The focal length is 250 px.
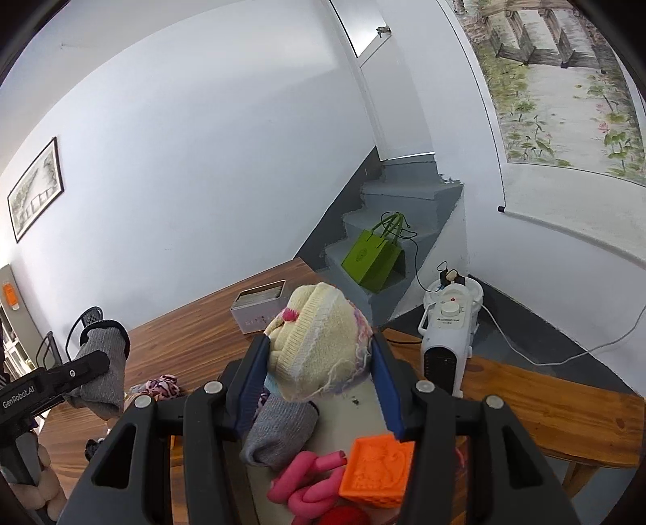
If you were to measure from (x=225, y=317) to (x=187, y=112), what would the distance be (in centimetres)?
175.2

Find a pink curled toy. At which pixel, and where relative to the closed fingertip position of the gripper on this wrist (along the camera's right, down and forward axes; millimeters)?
(306, 480), offset (-11, 141, 30)

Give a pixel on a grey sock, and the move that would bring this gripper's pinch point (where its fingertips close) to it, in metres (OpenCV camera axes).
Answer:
[279,432], offset (-0.036, 0.107, 0.062)

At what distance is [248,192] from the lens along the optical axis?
1728mm

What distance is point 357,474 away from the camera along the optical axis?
0.441 ft

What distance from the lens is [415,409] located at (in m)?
0.07

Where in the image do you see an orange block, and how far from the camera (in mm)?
(375, 476), 125 mm

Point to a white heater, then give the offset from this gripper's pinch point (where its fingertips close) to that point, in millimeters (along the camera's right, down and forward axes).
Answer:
(448, 343), offset (241, 90, 271)

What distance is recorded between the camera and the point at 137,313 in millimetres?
1810

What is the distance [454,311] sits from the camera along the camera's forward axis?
0.46 metres

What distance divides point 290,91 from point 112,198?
1671mm

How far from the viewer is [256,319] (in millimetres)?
452

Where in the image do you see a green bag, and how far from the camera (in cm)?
[375,258], 110.3 cm

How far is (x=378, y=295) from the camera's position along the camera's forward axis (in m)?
1.17

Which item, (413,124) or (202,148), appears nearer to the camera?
(413,124)

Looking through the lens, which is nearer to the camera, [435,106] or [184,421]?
[184,421]

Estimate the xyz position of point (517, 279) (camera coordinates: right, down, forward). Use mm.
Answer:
(932, 19, 881)

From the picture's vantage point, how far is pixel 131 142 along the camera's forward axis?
1338 millimetres

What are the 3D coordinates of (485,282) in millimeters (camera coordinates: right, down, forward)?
(911, 40, 1128)

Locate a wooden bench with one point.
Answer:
(544, 416)

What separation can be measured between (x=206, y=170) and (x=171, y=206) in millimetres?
389

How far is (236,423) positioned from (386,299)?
1.19 metres

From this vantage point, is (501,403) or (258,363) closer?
(501,403)
